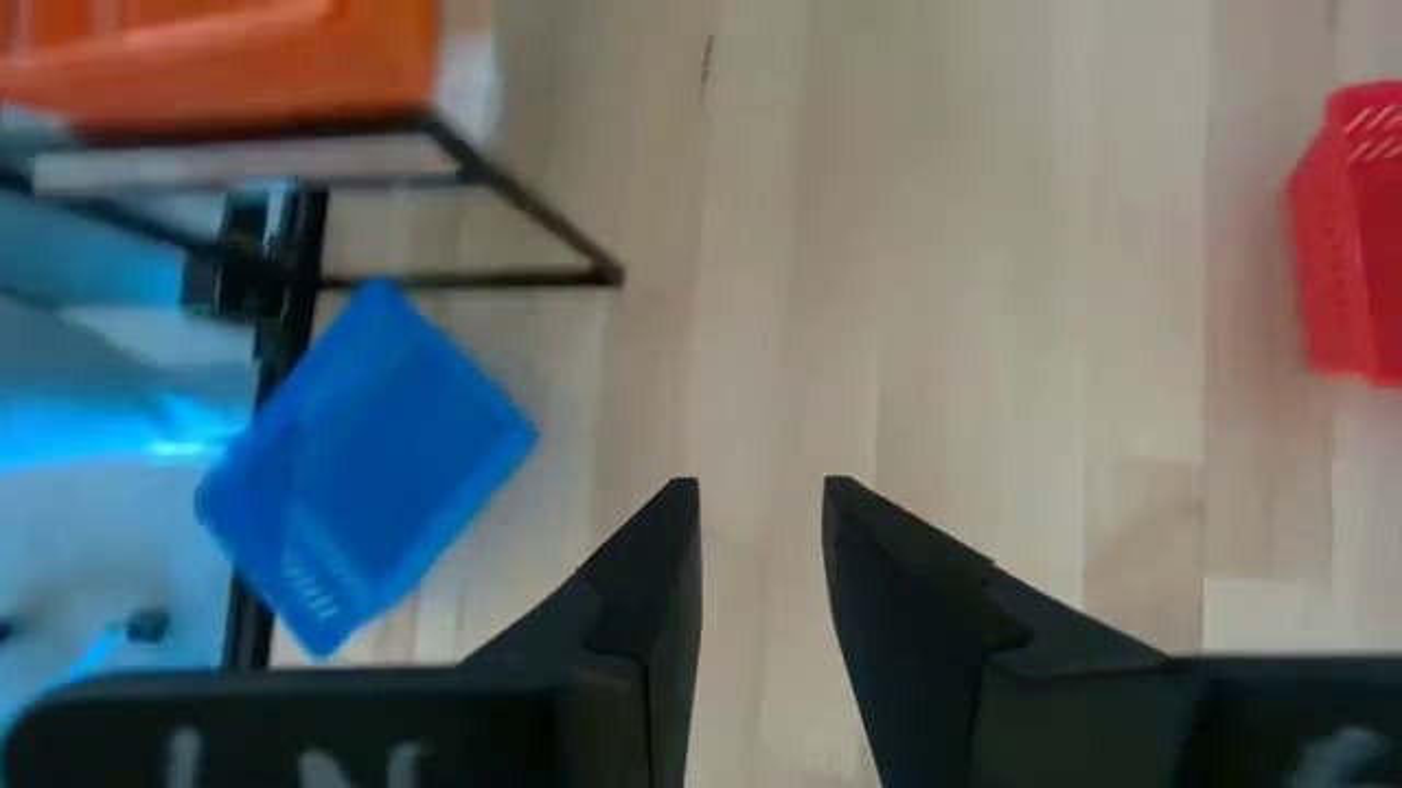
For this image, determine the depth of the red basket at (1346,182).

~10.5 inches

Edge to edge, how wide is the blue basket at (386,441)?

~5.6 inches

Pick the nearer of the orange basket at (163,66) and the blue basket at (386,441).

the orange basket

